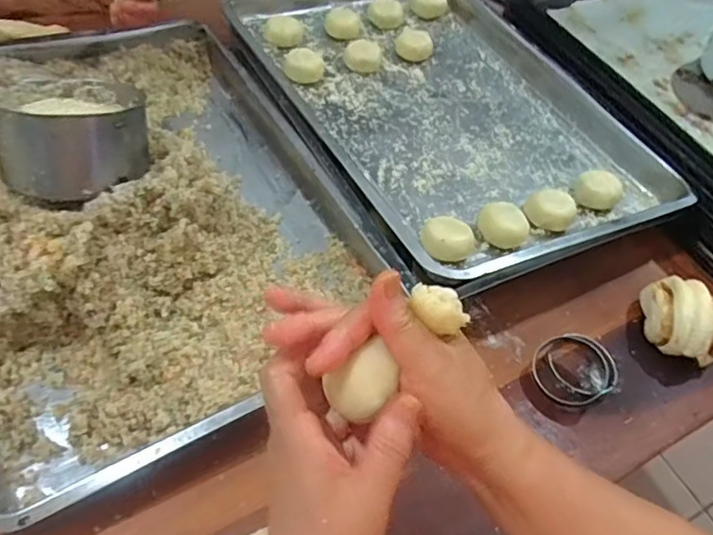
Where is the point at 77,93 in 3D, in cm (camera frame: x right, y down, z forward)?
(-28.9, -18.0, 57.9)

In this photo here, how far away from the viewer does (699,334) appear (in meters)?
0.560

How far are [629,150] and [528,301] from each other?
0.282 metres

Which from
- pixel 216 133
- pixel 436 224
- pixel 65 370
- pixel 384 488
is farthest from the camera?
pixel 216 133

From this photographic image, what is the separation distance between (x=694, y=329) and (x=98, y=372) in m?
0.574

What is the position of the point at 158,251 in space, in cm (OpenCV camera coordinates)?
(-18.9, -1.5, 53.4)

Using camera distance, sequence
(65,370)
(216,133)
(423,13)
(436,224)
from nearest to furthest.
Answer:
(65,370)
(436,224)
(216,133)
(423,13)

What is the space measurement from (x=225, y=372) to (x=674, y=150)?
1.898 ft

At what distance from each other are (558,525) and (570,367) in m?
0.285

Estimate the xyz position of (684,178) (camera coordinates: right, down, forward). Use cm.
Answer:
(39.6, -10.8, 67.4)

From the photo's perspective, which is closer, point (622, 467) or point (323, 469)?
point (323, 469)

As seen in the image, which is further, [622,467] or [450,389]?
[622,467]

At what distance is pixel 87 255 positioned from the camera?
0.505 metres

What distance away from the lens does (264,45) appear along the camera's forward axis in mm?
800

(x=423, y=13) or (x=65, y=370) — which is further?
(x=423, y=13)

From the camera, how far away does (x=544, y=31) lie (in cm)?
81.5

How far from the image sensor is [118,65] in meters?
0.708

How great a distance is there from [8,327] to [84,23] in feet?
1.609

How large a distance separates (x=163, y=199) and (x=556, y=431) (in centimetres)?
42.5

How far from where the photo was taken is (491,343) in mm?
574

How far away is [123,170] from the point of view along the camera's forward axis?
533 millimetres

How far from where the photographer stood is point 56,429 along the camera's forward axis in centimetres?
46.6

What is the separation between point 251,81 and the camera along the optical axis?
0.719m
